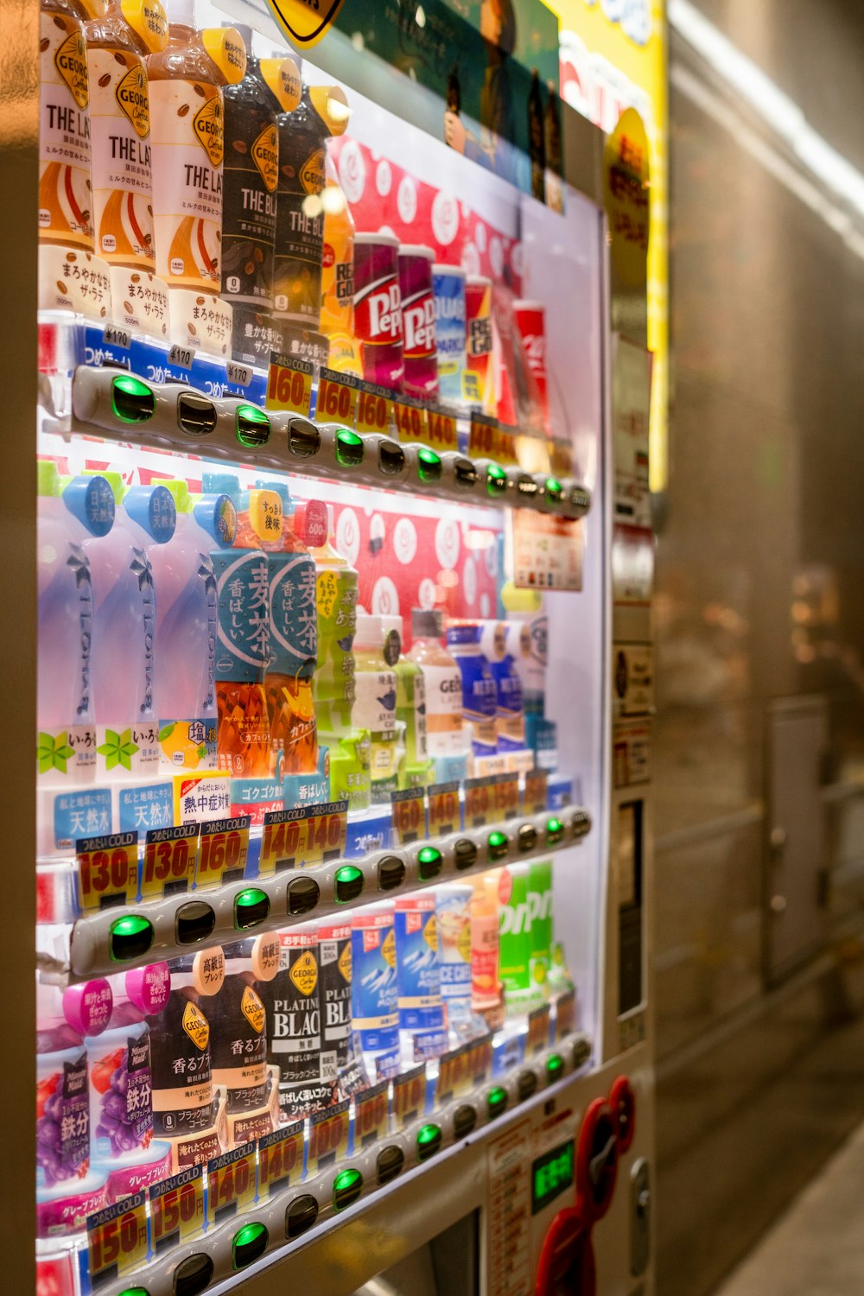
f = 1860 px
Query: How far is the juice bottle at (188, 629) from where the picture was taken?
Result: About 1.27 m.
Query: What's the distance from my viewpoint to the price tag at (117, 1239)?
Result: About 1.13 m.
Query: Does the plastic bottle at (67, 624) sit beyond the 0.51 m mark from the camera?
Result: Yes.
Query: depth check: the spot at pixel (413, 806) vs the spot at pixel (67, 276), which is farther
Result: The spot at pixel (413, 806).
